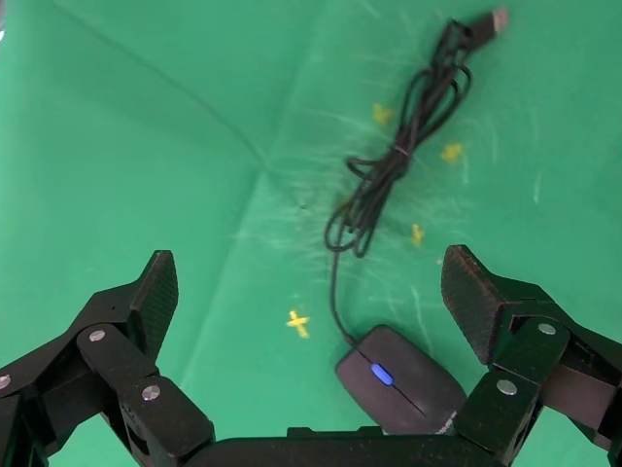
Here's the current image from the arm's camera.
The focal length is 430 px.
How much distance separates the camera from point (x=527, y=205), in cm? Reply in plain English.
From the lens, point (x=527, y=205) is about 29.9 cm away.
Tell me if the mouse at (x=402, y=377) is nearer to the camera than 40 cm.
yes
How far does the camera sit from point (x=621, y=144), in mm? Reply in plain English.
The distance between the lens and point (x=621, y=144) is 303 mm.
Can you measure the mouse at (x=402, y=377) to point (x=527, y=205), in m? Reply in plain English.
Measured point to point, the mouse at (x=402, y=377) and point (x=527, y=205) are 0.145 m apart.
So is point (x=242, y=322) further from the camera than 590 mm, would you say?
no
